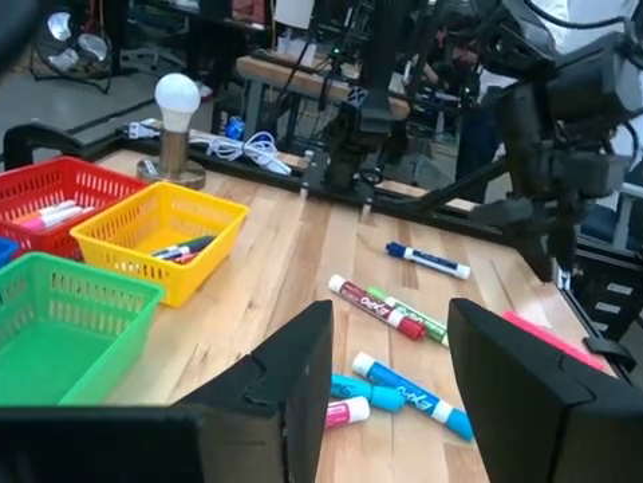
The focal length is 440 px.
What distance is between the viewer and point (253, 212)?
0.637m

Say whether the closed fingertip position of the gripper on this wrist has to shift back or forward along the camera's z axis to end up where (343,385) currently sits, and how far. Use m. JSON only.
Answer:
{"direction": "forward", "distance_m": 0.251}

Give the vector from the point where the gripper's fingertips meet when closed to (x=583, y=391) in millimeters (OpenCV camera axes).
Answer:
(19, 1, -50)

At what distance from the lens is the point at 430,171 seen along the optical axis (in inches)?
141.02

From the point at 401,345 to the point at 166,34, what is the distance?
15.445 feet

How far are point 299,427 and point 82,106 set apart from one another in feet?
13.058

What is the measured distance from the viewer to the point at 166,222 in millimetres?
533

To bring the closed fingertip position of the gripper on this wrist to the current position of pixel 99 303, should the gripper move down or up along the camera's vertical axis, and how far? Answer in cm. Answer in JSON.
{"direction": "down", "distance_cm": 3.0}

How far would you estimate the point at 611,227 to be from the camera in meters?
1.955

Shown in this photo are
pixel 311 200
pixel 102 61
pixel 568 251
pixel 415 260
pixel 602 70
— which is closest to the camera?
pixel 602 70

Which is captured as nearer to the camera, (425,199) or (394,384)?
(394,384)

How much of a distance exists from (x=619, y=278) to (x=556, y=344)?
35.3cm

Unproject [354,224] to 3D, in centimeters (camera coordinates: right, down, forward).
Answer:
(5.2, -2.6, 67.3)

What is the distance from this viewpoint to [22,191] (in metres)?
0.481

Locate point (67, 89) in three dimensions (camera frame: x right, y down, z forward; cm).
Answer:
(-209.6, -126.2, 375.6)

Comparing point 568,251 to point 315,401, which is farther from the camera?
point 568,251

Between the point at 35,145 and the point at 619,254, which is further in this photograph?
the point at 619,254

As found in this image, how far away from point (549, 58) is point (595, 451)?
17.07 inches

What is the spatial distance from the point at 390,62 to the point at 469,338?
621mm

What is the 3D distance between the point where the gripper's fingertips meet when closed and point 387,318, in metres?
0.366

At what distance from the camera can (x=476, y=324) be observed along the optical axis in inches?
3.43

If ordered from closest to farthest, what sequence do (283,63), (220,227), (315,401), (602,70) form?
1. (315,401)
2. (602,70)
3. (220,227)
4. (283,63)

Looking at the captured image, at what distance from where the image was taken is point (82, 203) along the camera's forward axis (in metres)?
0.528

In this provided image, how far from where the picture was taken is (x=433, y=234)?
71.0 cm

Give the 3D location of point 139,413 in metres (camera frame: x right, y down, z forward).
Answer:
(-0.015, 0.014, 0.036)

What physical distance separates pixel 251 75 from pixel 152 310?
1747 millimetres

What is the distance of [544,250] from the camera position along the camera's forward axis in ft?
1.455
